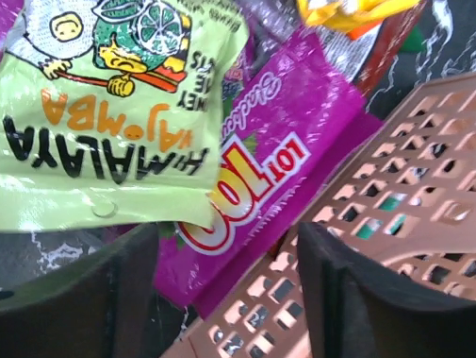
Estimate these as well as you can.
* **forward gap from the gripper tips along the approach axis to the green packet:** 2.1 centimeters
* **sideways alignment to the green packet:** 4.4 centimeters to the left
